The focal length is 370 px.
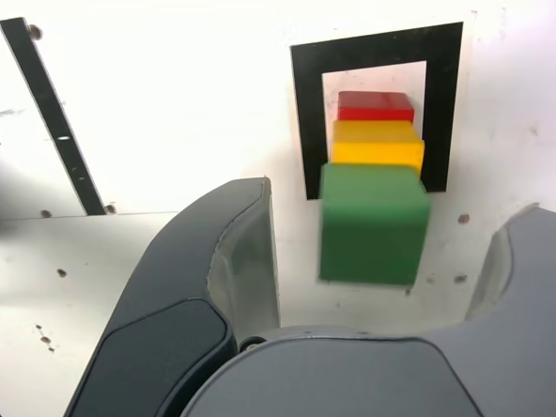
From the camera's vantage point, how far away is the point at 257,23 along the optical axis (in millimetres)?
220

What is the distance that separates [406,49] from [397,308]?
205 millimetres

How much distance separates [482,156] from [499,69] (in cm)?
5.3

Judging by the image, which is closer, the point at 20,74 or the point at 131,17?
the point at 131,17

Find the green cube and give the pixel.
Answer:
(373, 225)

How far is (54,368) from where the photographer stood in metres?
0.431

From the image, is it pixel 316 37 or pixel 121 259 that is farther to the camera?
pixel 121 259

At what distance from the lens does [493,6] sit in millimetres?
203

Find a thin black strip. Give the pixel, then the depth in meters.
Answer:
(52, 113), 0.266 meters

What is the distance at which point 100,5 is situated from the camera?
0.743ft

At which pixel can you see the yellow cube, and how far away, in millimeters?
(378, 145), 174 millimeters

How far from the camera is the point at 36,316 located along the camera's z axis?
38.6 cm

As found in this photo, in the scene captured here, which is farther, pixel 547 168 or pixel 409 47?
pixel 547 168

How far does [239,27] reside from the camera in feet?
0.732

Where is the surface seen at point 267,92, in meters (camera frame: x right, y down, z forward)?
(-0.007, -0.075, 0.240)

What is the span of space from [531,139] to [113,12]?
0.900ft

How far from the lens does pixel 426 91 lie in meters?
0.228

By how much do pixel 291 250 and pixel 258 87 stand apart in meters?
0.129

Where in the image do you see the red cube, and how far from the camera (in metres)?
[375,104], 0.210 metres

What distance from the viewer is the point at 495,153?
241mm

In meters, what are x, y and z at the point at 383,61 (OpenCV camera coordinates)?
(0.063, -0.088, 0.223)
